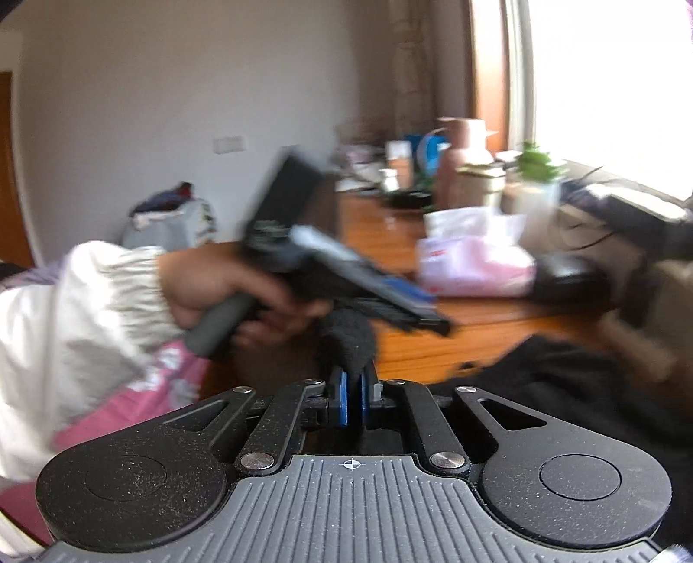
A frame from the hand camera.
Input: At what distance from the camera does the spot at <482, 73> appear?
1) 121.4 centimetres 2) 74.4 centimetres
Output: 2) 74.4 centimetres
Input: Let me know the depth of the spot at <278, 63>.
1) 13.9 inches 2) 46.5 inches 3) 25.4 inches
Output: 2) 46.5 inches
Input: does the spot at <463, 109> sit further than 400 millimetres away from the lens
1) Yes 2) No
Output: 1) Yes
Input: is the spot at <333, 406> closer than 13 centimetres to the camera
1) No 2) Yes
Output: 2) Yes
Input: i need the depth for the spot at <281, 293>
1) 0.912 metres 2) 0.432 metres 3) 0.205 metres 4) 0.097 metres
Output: 3) 0.205 metres
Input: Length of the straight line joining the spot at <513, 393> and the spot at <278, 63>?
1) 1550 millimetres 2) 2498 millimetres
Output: 1) 1550 millimetres
